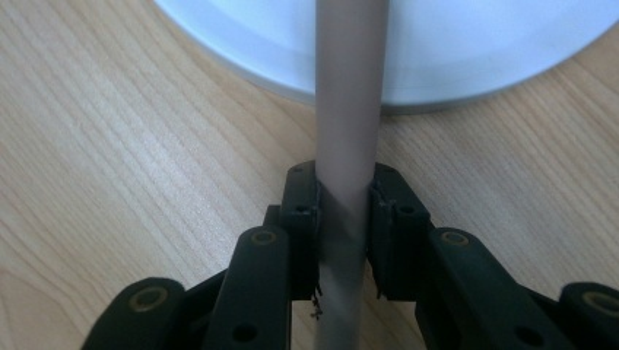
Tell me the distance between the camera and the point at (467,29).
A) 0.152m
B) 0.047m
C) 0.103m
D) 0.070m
C
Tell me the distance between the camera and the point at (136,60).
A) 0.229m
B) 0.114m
B
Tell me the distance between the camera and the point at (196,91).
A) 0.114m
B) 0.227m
A
